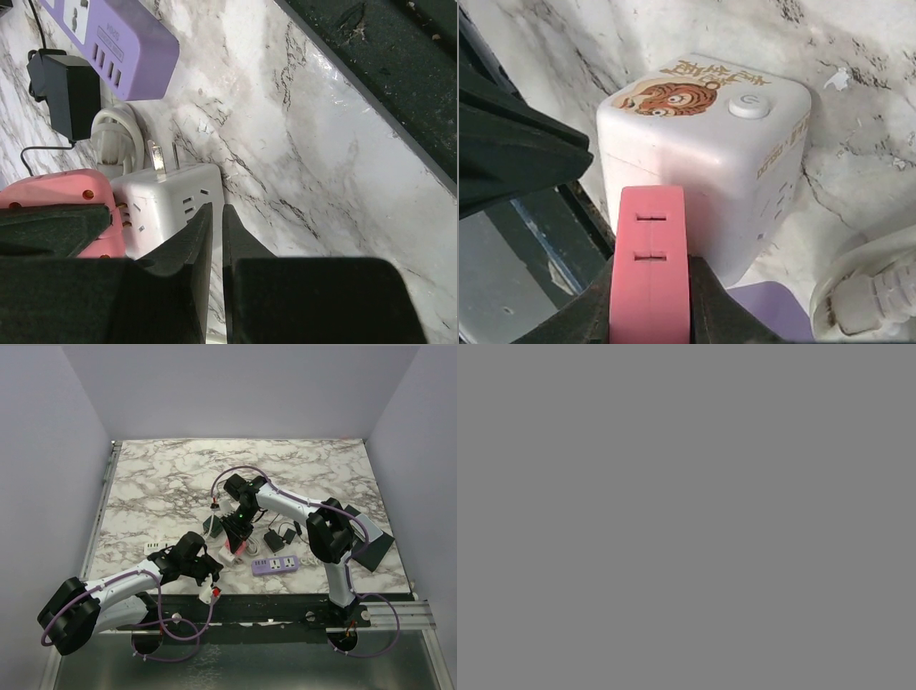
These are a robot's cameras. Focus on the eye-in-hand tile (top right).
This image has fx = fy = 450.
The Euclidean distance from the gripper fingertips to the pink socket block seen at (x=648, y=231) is 1.7 inches.
